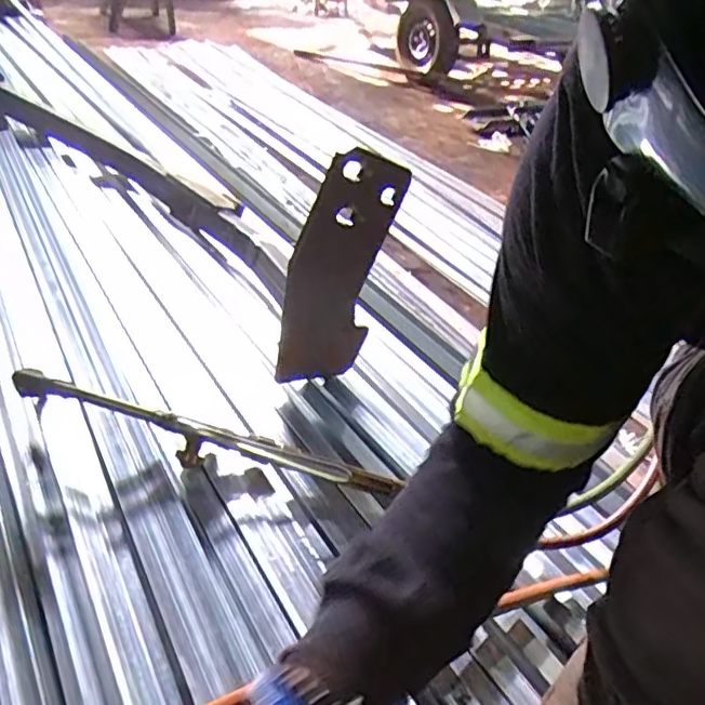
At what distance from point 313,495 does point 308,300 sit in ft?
0.750

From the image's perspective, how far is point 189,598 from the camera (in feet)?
1.689

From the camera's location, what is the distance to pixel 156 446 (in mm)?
629

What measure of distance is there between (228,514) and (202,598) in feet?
0.286

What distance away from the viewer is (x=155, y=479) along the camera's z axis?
23.91 inches

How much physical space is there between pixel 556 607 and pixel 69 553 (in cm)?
46.0

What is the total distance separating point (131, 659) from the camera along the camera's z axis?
18.82 inches

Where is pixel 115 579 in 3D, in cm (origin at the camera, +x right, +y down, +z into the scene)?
(-20.0, 19.1, 53.5)

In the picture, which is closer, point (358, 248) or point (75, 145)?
point (358, 248)

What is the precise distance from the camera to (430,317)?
2.391 m

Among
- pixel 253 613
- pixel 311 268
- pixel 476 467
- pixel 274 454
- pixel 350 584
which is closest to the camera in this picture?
pixel 350 584

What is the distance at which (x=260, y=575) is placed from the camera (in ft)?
1.812

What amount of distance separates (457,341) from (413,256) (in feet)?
1.199

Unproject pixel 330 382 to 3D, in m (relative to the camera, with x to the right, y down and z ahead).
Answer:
(-0.030, 0.041, 0.870)

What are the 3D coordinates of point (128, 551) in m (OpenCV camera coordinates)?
(-0.201, 0.179, 0.569)

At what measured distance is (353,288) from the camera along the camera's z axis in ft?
2.623

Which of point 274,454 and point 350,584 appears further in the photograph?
point 274,454

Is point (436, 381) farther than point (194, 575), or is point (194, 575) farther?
point (436, 381)

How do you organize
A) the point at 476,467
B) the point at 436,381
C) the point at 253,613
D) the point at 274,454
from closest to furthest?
1. the point at 476,467
2. the point at 253,613
3. the point at 274,454
4. the point at 436,381

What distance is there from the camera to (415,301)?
7.997 ft

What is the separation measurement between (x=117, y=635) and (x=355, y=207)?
0.477 m

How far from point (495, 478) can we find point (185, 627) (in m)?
0.277

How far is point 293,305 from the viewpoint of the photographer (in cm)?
73.2
